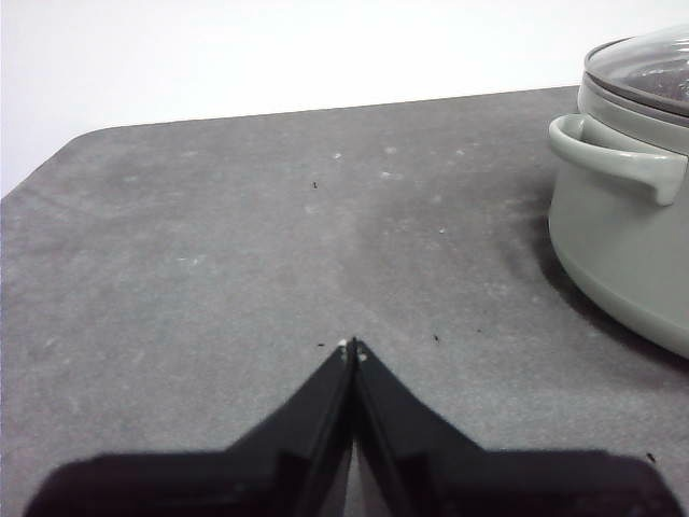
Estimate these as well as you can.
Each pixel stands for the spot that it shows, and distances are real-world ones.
d(the spot at pixel (503, 305), the spot at pixel (472, 355)) = 6cm
depth at the spot at pixel (202, 385) = 29cm
the spot at pixel (503, 305)-to-spot at pixel (57, 176) depth gap = 28cm
the spot at pixel (472, 355) vs the spot at pixel (164, 466) depth delta = 24cm
distance the spot at pixel (202, 385) to the spot at pixel (57, 176) = 46cm
depth of the spot at pixel (14, 171) = 78cm
point-to-point distance the spot at pixel (164, 466)–the spot at pixel (14, 171) = 90cm
